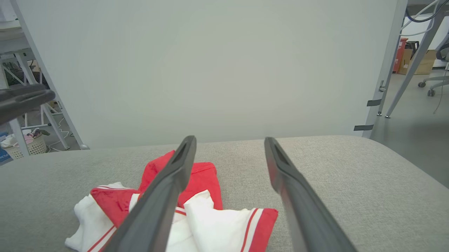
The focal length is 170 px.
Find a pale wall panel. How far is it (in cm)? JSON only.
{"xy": [210, 69], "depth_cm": 56.0}
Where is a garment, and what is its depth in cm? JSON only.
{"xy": [200, 179], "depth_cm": 27.0}
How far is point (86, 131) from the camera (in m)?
0.736
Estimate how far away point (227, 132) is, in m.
0.657
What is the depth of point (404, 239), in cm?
19.1
